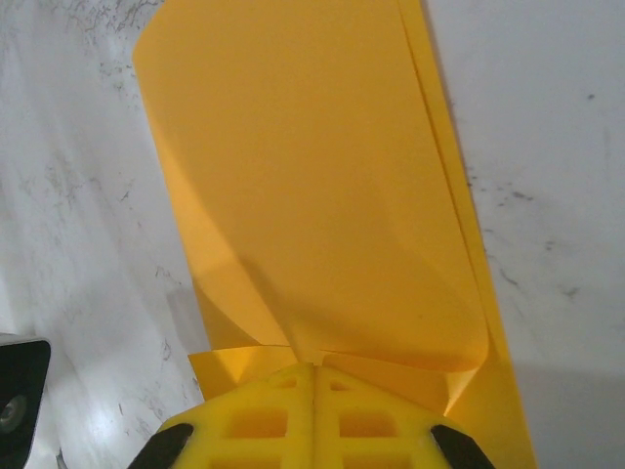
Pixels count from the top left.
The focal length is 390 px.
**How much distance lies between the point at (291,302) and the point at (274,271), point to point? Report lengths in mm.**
9 millimetres

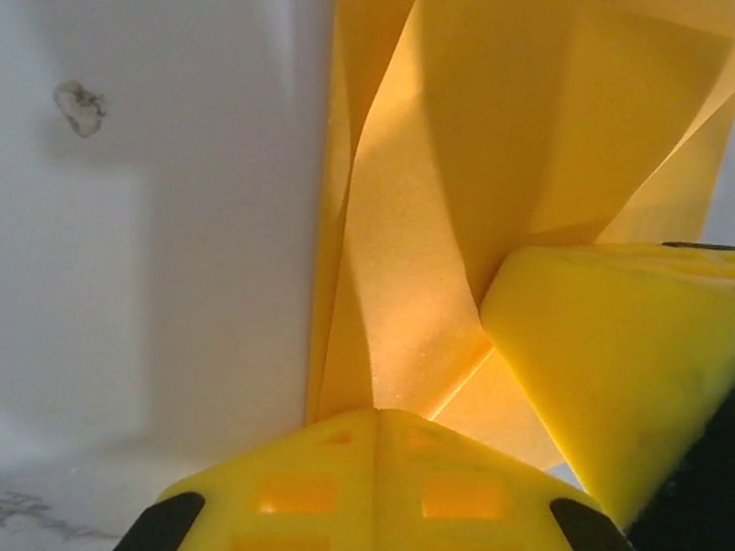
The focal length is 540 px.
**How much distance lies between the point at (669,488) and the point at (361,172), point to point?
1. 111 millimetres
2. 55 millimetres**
2.

